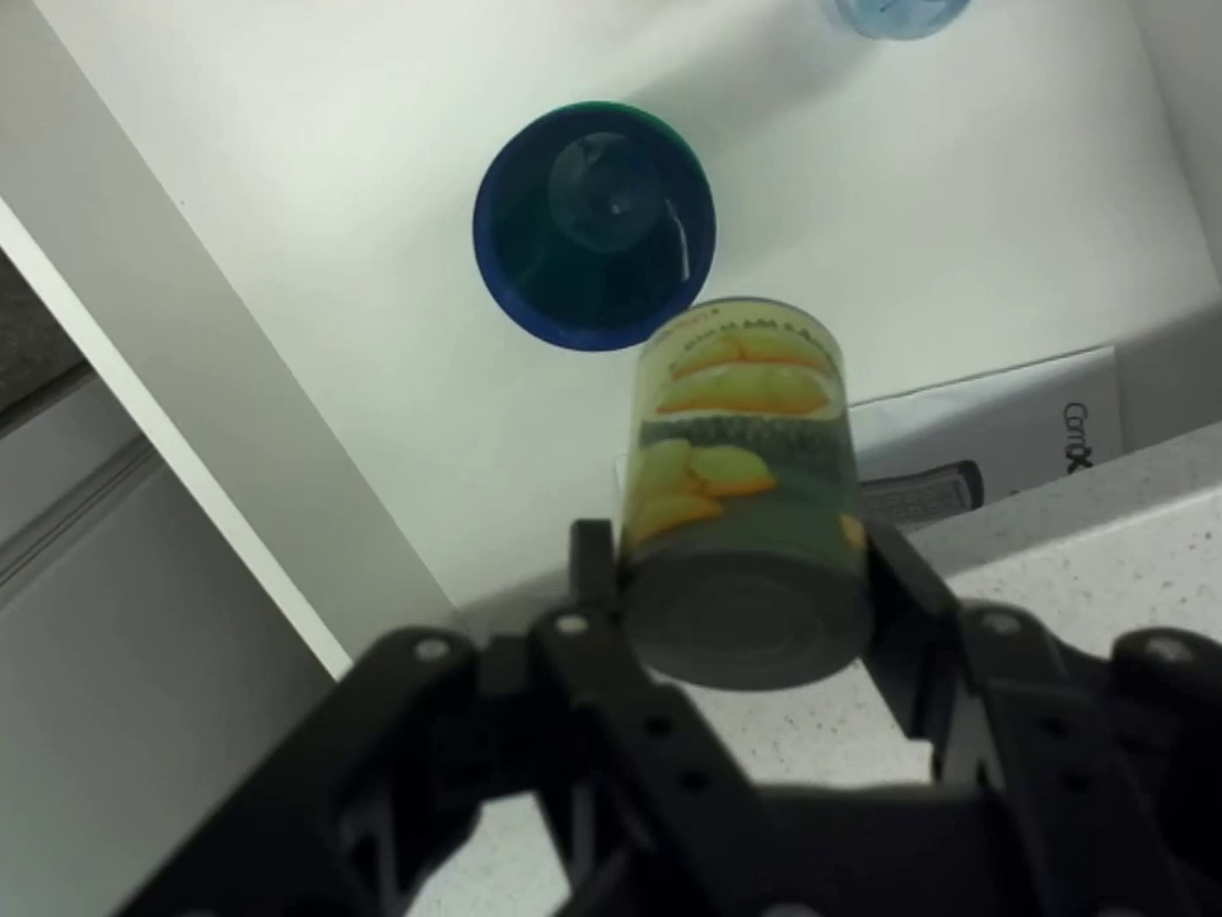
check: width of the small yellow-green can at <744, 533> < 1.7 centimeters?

No.

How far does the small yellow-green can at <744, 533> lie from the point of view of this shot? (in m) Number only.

0.144

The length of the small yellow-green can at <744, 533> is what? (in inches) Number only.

2.9

